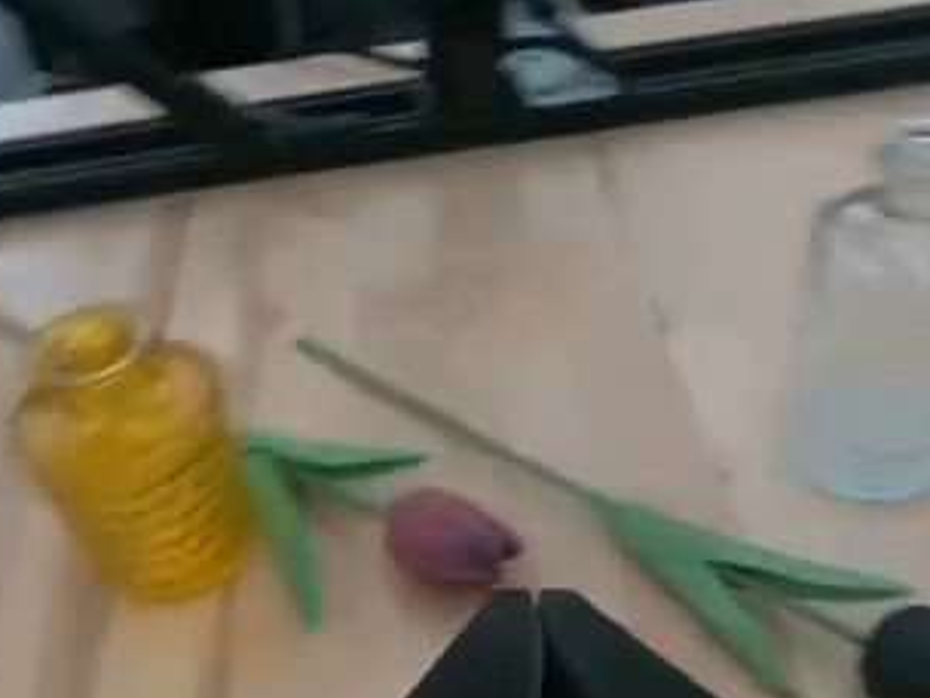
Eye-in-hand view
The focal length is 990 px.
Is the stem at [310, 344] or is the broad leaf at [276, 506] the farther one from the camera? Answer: The stem
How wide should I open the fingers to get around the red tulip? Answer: 31 mm
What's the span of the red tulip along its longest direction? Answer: 44 mm
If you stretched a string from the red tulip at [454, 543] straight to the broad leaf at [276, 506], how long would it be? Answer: 80 mm
